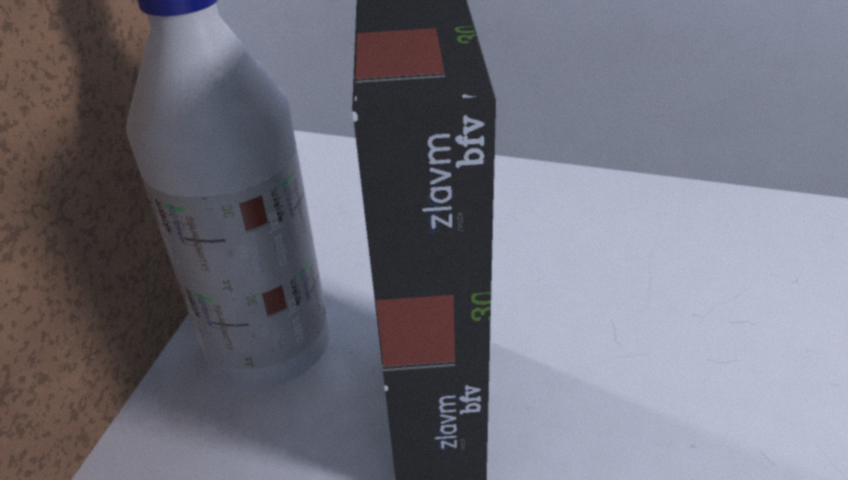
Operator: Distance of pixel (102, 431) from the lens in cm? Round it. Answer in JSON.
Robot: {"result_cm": 34}
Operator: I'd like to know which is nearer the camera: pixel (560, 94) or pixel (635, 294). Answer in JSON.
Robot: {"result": "pixel (635, 294)"}
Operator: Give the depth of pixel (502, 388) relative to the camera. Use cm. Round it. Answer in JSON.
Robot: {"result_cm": 36}
